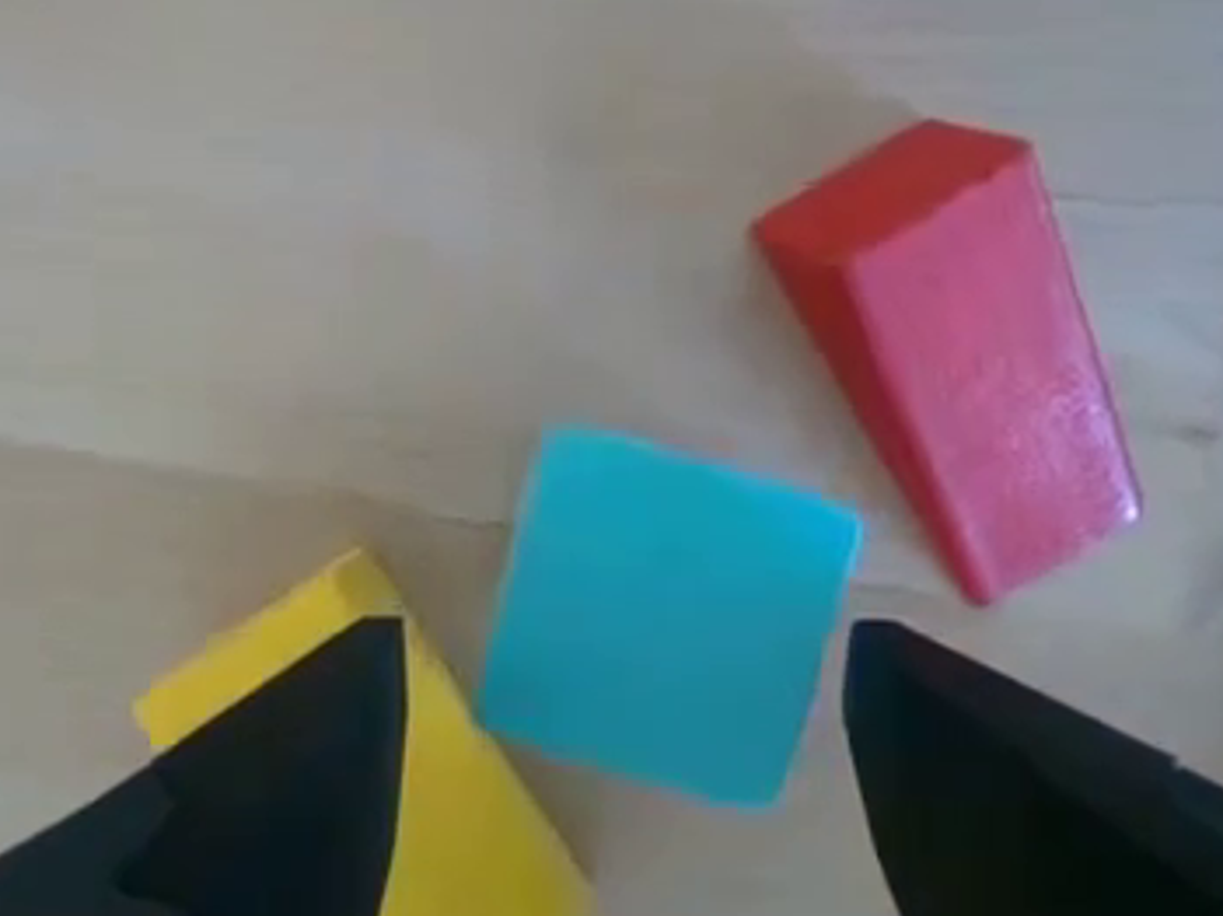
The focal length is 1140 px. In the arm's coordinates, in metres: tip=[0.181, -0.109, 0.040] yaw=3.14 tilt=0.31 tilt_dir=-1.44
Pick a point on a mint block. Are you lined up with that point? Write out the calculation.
Mint block: at (669, 617)
Where the gripper would land: (638, 639)
Error right in the image: about 0.003 m
Error up in the image: about 0.003 m
Image right, in the arm's axes = (cos(yaw), sin(yaw)) = (cos(3.14), sin(3.14)) = (-1.000, 0.002)
Image up, in the arm's axes = (-sin(yaw), cos(yaw)) = (-0.002, -1.000)
Move = error right * image right + error up * image up = 0.003 * (-1.000, 0.002) + 0.003 * (-0.002, -1.000) = (-0.003, -0.003) m
New position = tip + move = (0.181, -0.109) + (-0.003, -0.003) = (0.178, -0.112) m
Distance to move = sqrt((-0.003)^2 + (-0.003)^2) = 0.004 m
Lined up (within 0.02 m)? 0.004 < 0.02, so yes
